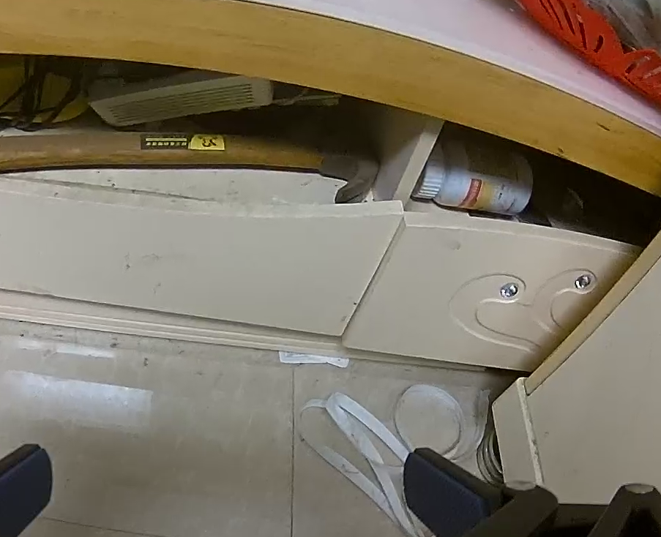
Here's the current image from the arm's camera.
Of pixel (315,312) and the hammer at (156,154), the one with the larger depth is pixel (315,312).
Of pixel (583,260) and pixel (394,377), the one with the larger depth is pixel (394,377).
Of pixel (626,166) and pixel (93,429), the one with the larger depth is pixel (93,429).
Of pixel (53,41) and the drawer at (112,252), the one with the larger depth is the drawer at (112,252).
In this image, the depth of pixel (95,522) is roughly 15.1 inches.
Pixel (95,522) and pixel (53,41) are 14.6 inches apart.
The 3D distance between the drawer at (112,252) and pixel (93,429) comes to 6.6 inches.
